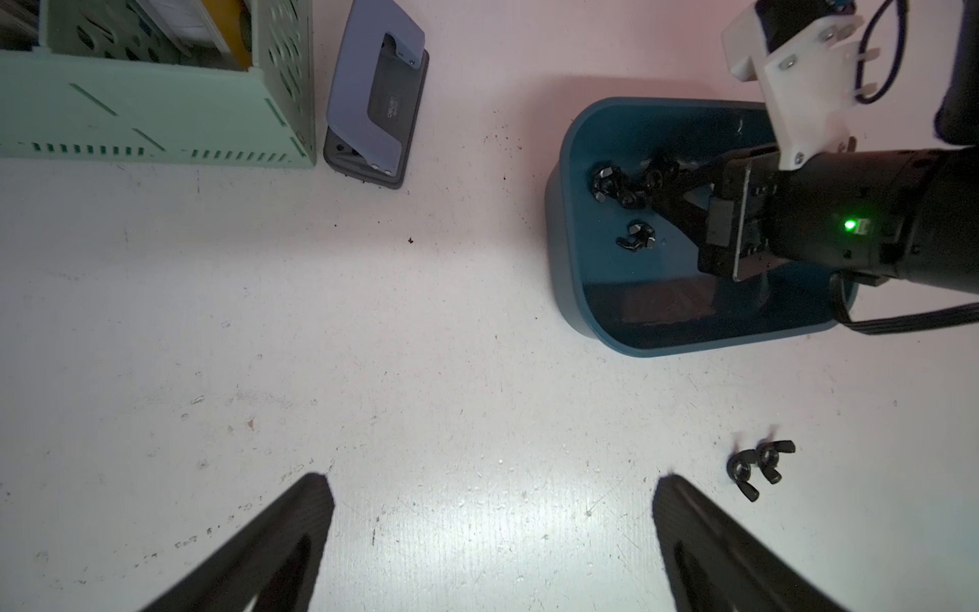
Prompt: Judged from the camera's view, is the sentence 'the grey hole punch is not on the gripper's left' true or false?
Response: false

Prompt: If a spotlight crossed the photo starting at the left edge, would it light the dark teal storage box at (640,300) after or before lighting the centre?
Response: after

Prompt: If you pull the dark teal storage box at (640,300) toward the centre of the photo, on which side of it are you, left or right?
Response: left

